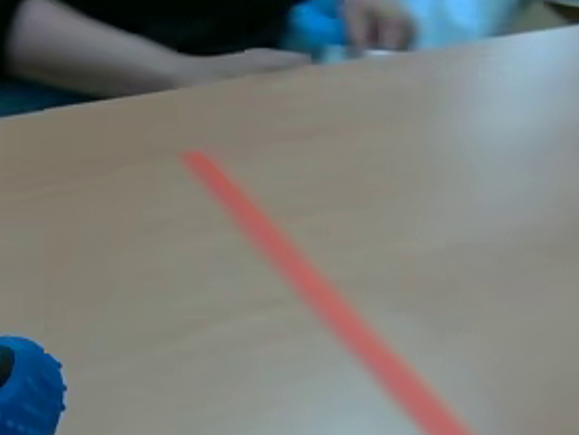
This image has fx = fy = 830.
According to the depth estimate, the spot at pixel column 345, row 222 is 52.7 centimeters from the camera.
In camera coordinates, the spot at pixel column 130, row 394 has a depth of 39.1 centimeters.
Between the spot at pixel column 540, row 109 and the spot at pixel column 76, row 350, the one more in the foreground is the spot at pixel column 76, row 350.
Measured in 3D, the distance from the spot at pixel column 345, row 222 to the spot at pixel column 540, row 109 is 25.0 centimeters.
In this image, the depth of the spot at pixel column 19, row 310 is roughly 43.7 centimeters.
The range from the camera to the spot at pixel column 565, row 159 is 62.0 centimeters.
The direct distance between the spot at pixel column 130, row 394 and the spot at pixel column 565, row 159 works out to 38.5 centimeters.
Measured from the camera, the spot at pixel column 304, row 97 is 67.0 centimeters away.
